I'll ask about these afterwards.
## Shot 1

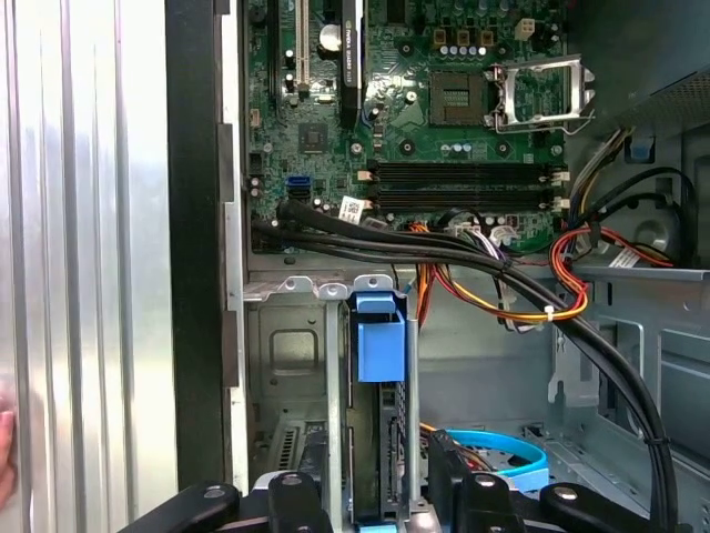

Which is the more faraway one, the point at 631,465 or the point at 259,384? the point at 259,384
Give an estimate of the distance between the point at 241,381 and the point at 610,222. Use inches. 12.7 inches
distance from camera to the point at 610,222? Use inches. 14.1 inches
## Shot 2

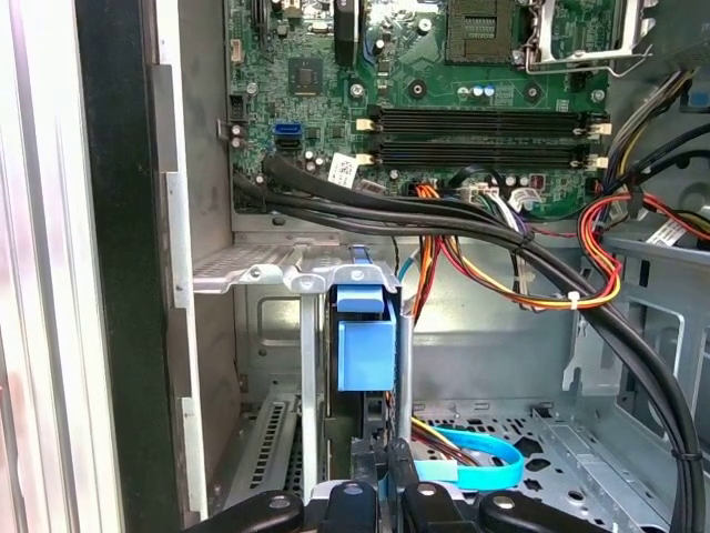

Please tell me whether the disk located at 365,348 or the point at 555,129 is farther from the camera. the point at 555,129
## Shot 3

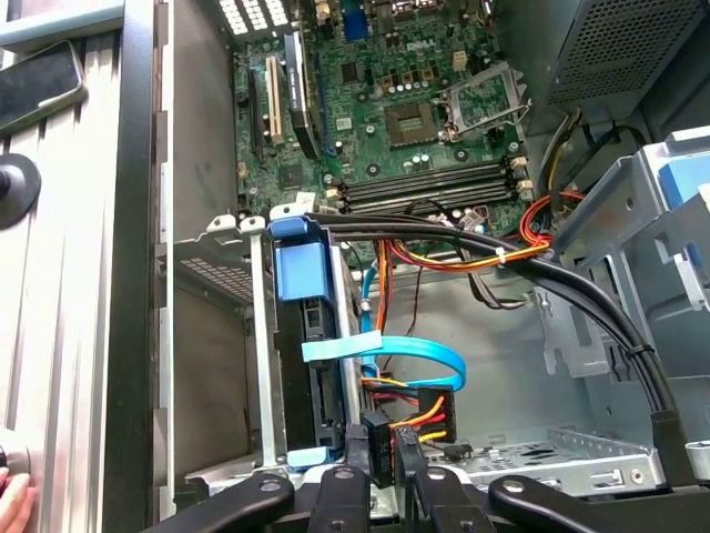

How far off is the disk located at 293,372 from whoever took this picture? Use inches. 7.9 inches
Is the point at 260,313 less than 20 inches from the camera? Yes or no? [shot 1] yes
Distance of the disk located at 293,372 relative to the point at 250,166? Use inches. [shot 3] 9.7 inches
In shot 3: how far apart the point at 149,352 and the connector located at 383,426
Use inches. 4.2 inches
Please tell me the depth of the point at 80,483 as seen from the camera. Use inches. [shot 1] 13.5 inches
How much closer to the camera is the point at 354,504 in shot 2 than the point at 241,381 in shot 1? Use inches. 3.1 inches
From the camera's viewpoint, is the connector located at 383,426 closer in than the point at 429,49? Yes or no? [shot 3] yes
